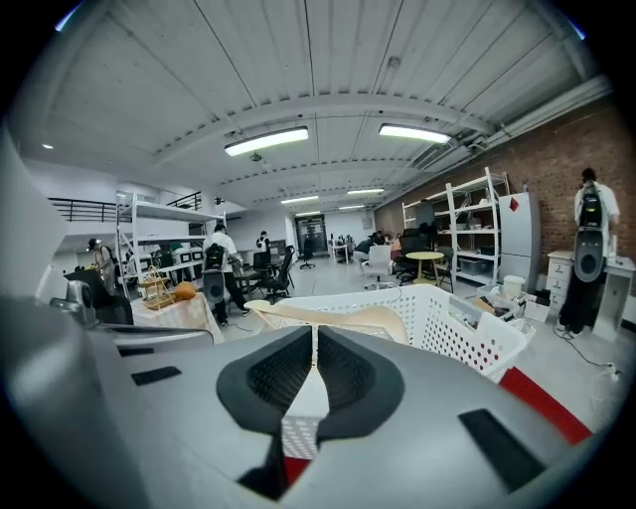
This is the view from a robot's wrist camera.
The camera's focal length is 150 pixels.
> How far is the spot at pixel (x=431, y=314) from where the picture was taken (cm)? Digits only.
28.0
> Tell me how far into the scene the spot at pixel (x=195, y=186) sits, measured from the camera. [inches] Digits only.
107.3
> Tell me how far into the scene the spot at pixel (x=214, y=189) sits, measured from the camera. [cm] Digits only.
330.4
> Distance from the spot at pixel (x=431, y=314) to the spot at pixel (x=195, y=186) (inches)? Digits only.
167.4
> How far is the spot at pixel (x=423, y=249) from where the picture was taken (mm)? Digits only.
2848
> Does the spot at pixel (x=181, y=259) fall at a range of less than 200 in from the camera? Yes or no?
Yes
